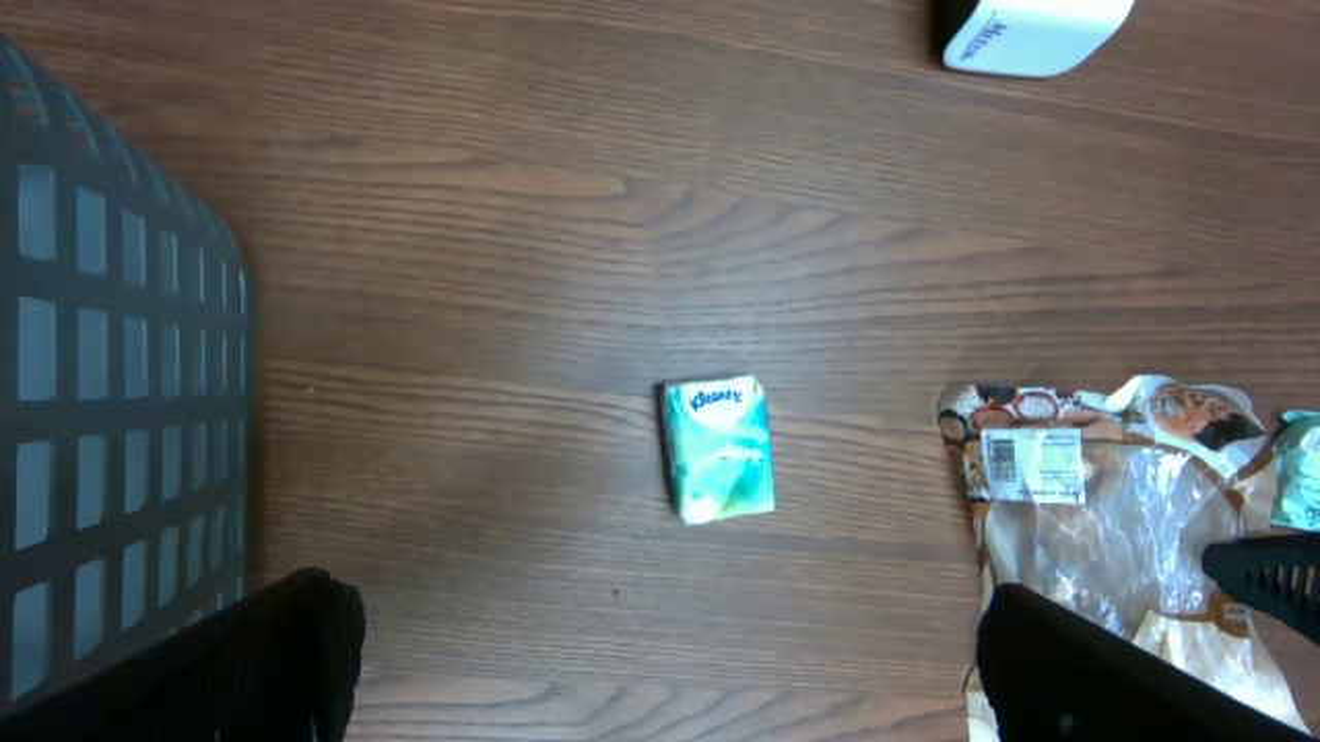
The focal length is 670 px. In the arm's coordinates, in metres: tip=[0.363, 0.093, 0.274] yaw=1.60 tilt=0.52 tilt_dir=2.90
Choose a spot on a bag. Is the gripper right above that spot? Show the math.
Bag: at (1102, 547)
Going straight down, the gripper lands at: (583, 455)
Gap right in the image: about 0.310 m
Gap up in the image: about -0.054 m
Image right, in the arm's axes = (cos(yaw), sin(yaw)) = (cos(1.60), sin(1.60)) = (-0.029, 1.000)
Image up, in the arm's axes = (-sin(yaw), cos(yaw)) = (-1.000, -0.029)
Move = gap right * image right + gap up * image up = 0.310 * (-0.029, 1.000) + (-0.054) * (-1.000, -0.029) = (0.045, 0.312) m
Goal = tip + move = (0.363, 0.093) + (0.045, 0.312) = (0.408, 0.405) m
Distance to move = sqrt(0.045^2 + 0.312^2) = 0.315 m
Lined up (within 0.02 m)? 0.315 >= 0.02, so no
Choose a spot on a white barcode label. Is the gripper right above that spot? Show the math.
White barcode label: at (1034, 464)
Going straight down, the gripper lands at: (583, 455)
Gap right in the image: about 0.266 m
Gap up in the image: about -0.005 m
Image right, in the arm's axes = (cos(yaw), sin(yaw)) = (cos(1.60), sin(1.60)) = (-0.029, 1.000)
Image up, in the arm's axes = (-sin(yaw), cos(yaw)) = (-1.000, -0.029)
Move = gap right * image right + gap up * image up = 0.266 * (-0.029, 1.000) + (-0.005) * (-1.000, -0.029) = (-0.003, 0.266) m
Goal = tip + move = (0.363, 0.093) + (-0.003, 0.266) = (0.360, 0.359) m
Distance to move = sqrt((-0.003)^2 + 0.266^2) = 0.266 m
Lined up (within 0.02 m)? 0.266 >= 0.02, so no
